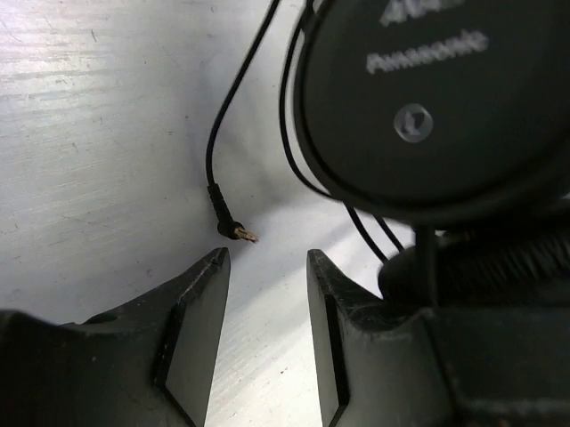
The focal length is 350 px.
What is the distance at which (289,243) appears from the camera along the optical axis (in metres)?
0.181

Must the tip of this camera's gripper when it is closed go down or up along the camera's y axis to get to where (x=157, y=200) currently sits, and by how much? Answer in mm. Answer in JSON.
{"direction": "up", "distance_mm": 23}

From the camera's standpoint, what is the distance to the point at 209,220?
145 mm

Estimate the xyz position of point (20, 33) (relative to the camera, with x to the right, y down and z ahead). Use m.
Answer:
(-0.068, -0.049, 0.092)

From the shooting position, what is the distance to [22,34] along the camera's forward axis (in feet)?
0.302

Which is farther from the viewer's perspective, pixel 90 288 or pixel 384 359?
pixel 90 288

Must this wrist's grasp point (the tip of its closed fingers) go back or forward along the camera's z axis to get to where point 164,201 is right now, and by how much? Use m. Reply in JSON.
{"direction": "back", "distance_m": 0.020}

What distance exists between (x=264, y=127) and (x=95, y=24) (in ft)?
0.242

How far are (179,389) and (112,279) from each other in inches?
2.18

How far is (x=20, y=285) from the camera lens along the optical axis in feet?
0.336

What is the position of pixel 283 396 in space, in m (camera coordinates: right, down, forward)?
(0.003, 0.106, 0.204)

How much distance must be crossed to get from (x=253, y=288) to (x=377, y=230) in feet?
0.361

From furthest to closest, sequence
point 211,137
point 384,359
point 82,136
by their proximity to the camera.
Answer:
point 211,137
point 82,136
point 384,359

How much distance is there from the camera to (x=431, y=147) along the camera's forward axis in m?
0.064

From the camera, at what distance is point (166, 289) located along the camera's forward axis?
97 mm

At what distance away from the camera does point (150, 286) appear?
0.433 feet

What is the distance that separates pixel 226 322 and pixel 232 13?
13.0 cm

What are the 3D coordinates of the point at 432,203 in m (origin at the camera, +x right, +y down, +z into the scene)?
(0.030, -0.003, 0.068)

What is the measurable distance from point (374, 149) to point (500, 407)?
50mm

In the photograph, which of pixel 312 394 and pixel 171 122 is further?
pixel 312 394

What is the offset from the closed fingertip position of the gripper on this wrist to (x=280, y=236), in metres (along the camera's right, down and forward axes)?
(0.007, -0.007, 0.027)

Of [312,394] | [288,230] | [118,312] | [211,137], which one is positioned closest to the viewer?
[118,312]

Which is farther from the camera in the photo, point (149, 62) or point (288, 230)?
point (288, 230)

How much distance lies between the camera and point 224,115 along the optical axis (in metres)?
0.140

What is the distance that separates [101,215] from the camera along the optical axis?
115mm

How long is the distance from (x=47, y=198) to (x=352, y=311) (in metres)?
0.093

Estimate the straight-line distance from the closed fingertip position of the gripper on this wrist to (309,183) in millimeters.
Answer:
52
